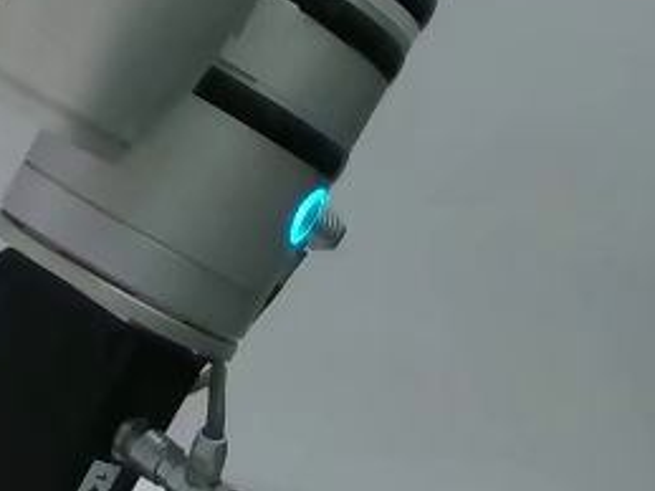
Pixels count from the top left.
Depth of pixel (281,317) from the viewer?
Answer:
about 32.4 inches
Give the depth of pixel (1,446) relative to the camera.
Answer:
about 12.0 inches
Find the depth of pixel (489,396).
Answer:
about 32.0 inches
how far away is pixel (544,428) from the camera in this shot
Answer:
about 31.9 inches
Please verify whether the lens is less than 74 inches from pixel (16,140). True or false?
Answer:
true
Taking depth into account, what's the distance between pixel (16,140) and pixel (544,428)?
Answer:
about 12.7 inches
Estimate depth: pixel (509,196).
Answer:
about 31.6 inches
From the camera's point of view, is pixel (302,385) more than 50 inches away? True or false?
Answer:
false
